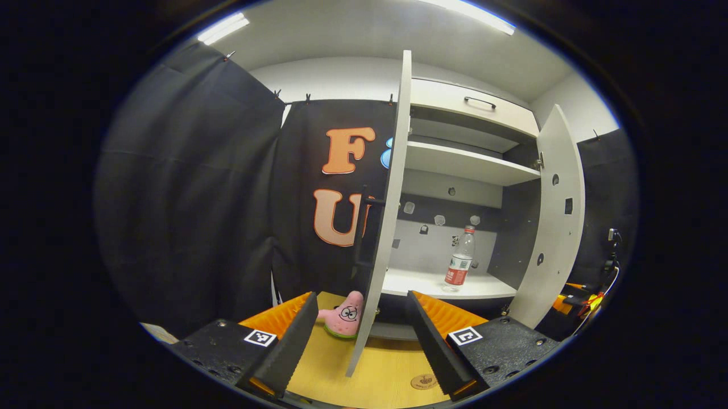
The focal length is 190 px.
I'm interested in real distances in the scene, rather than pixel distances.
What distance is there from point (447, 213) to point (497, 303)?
0.463 meters

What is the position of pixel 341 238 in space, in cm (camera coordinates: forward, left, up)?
(85.9, 10.6, -17.0)

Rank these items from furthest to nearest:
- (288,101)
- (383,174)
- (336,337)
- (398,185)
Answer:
(288,101)
(383,174)
(336,337)
(398,185)

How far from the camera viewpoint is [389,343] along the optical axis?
0.475 meters

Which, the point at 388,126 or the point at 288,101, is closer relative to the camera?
the point at 388,126

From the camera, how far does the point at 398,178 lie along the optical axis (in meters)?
0.196

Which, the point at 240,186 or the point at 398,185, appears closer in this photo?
the point at 398,185

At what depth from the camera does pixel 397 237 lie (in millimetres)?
711

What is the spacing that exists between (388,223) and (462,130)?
60.1 cm

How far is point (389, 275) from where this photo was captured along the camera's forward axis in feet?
1.775

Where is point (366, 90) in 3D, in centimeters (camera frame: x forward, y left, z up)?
(98.0, -2.0, 88.3)

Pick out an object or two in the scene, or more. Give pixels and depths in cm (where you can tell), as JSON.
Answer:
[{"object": "yellow wooden tabletop", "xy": [381, 375]}, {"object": "drawer", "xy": [478, 102], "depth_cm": 41.8}, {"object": "clear bottle", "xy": [460, 258]}, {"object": "pink star plush", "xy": [344, 321], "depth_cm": 45.2}]

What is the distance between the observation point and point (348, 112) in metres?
0.922

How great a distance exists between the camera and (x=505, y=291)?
395 millimetres

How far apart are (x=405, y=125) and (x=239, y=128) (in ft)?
2.556

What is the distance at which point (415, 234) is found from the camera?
0.698m

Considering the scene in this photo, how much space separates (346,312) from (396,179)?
0.498 m

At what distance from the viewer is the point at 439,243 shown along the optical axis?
2.226ft
